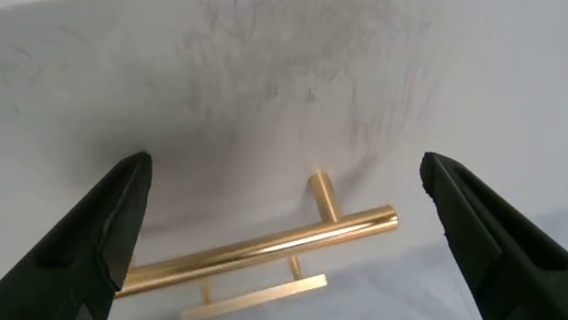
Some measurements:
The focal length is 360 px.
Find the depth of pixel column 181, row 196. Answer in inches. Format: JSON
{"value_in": 6.7}
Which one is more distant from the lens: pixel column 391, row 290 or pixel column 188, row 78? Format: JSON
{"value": "pixel column 391, row 290"}
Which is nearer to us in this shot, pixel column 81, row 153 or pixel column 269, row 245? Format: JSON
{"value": "pixel column 81, row 153"}
